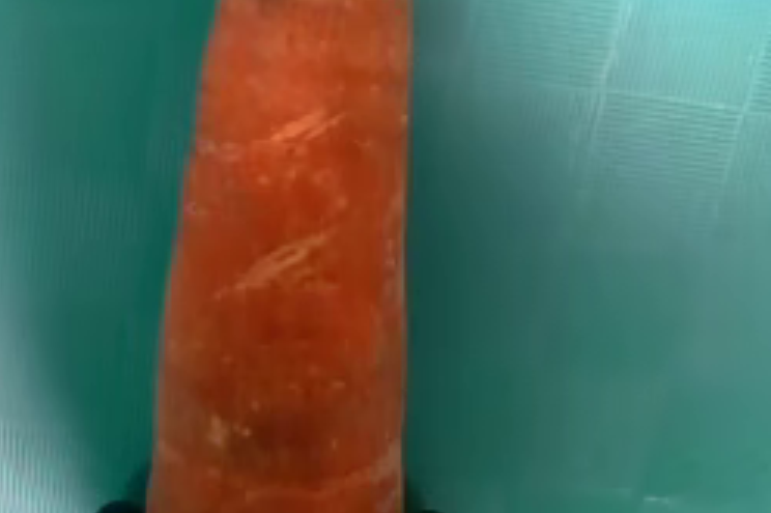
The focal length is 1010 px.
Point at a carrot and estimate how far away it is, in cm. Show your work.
Location: (275, 492)
Edges: (176, 253), (400, 256)
Span in the image = √((400 - 176)² + (256 - 253)²) = 224 px
Physical span ≈ 1.7 cm
Depth = focal length · physical span / span in the image = 1010 · 1.7 / 224 = 7.7 cm
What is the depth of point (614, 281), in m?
0.093
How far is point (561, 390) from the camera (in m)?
0.095
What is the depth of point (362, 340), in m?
0.076
